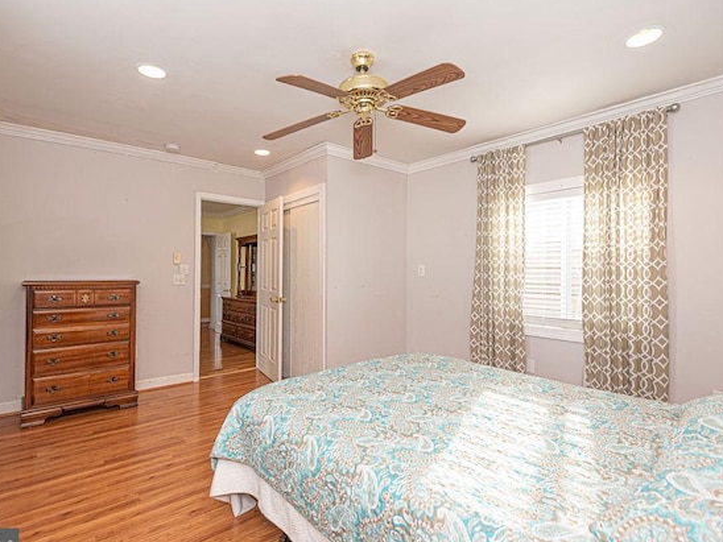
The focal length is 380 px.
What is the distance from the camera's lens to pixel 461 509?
1008mm

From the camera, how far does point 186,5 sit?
6.12 feet

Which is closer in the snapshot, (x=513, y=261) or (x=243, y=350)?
(x=513, y=261)

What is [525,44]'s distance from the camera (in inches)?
87.5

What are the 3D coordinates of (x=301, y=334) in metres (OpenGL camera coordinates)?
(-0.67, -0.70, -4.23)

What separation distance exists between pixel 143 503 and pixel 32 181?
10.1 ft

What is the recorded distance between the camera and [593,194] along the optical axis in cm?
315

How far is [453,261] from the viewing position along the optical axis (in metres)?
4.20

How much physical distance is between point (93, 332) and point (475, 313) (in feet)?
11.6

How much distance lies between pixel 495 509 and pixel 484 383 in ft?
3.91

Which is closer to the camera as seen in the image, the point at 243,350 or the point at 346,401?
the point at 346,401

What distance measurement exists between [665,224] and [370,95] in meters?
2.34

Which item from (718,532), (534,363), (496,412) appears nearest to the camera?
(718,532)

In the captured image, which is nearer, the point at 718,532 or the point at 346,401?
the point at 718,532

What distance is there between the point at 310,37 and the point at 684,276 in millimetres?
2949

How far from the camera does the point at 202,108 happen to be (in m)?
3.01

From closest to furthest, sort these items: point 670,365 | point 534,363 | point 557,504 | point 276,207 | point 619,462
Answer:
point 557,504
point 619,462
point 670,365
point 534,363
point 276,207

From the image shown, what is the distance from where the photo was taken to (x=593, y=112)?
3.17m

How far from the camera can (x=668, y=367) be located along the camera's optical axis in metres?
2.80

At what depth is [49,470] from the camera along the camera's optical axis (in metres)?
2.35

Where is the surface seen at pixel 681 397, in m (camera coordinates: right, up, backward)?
(2.26, -0.90, -2.78)

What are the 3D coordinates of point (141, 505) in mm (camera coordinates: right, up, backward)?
(-1183, -1263, -2013)

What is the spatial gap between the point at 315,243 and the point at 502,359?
7.03 ft
